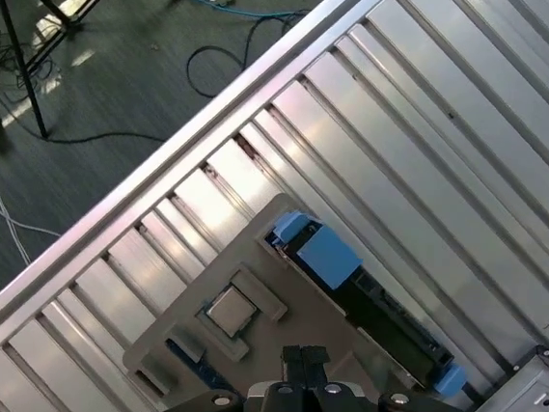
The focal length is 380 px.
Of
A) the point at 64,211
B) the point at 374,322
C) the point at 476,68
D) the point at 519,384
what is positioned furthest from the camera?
the point at 64,211

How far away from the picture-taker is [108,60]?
1.21 m

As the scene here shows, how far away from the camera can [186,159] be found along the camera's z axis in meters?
0.35

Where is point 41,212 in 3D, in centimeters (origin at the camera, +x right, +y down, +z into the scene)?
(-72.7, 2.1, 118.8)

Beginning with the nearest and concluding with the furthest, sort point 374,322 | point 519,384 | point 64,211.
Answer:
point 374,322
point 519,384
point 64,211

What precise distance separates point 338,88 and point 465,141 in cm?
12.8

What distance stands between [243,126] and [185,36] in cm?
101.4

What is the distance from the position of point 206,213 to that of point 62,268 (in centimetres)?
14.2

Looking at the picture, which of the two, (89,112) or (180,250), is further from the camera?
(89,112)

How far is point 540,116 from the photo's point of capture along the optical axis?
1.160 feet

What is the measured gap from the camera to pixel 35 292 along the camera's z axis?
344mm

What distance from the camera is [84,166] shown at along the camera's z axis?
47.08 inches

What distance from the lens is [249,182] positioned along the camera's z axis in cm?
34.9

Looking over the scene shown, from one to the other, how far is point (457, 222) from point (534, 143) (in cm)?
10.4

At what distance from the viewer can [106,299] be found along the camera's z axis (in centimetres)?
34.1

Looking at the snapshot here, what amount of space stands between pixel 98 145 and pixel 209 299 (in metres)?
1.03

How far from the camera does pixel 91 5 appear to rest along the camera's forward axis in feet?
3.90

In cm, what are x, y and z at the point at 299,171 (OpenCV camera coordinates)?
(2.3, -3.2, 35.1)

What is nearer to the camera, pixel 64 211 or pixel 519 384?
pixel 519 384

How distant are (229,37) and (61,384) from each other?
3.698 ft

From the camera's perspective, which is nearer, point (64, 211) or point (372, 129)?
point (372, 129)

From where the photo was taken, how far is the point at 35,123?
47.25 inches

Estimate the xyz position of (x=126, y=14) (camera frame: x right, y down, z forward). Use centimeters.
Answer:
(-46.7, -60.4, 122.0)
